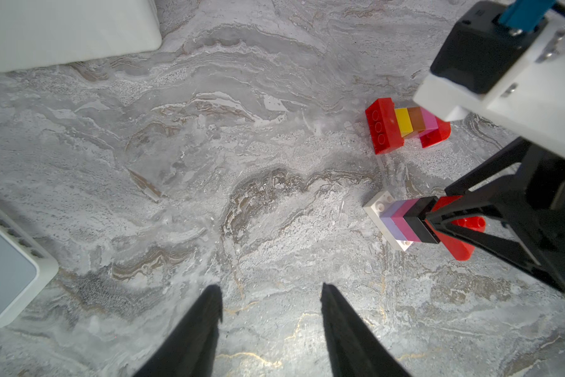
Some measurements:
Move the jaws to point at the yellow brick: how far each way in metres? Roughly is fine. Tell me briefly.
0.17 m right and 0.03 m up.
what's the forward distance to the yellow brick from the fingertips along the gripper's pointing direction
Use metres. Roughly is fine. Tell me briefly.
0.22 m ahead.
